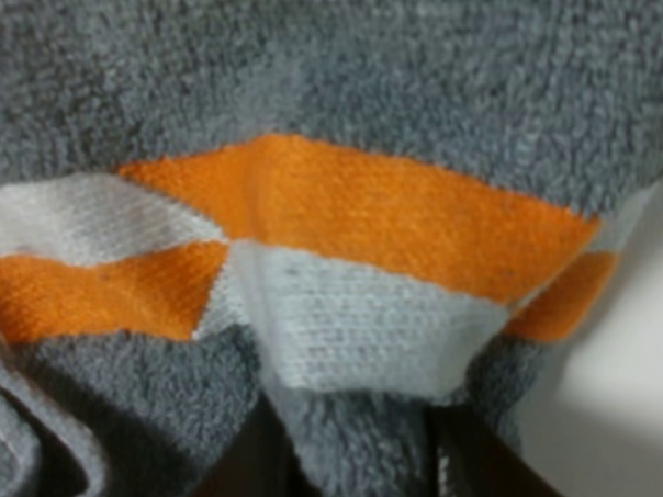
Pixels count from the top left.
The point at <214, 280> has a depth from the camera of 122 millimeters.
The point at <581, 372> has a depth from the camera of 125 millimeters.
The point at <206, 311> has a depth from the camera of 123 millimeters.
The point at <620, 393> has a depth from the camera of 124 millimeters.
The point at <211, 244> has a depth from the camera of 120 millimeters.
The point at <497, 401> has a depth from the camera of 116 millimeters.
